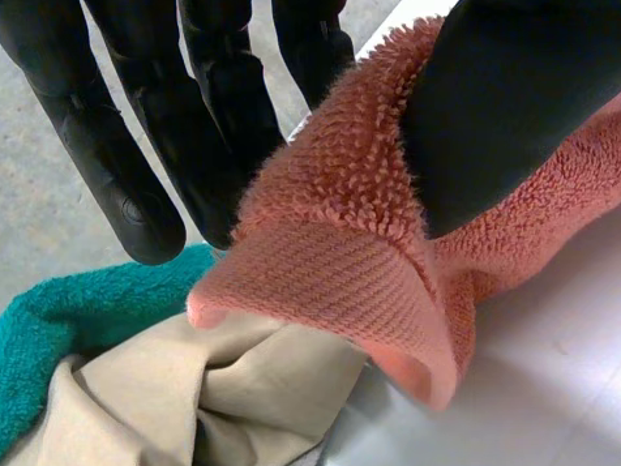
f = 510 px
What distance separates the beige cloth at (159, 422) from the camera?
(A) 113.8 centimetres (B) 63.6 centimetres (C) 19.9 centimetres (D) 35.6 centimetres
(C)

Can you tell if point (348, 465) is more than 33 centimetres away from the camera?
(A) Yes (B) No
(B)

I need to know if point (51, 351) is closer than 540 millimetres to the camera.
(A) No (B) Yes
(B)

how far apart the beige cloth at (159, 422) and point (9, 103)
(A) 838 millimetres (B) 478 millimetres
(B)

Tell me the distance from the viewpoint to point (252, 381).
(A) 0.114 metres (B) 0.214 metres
(B)

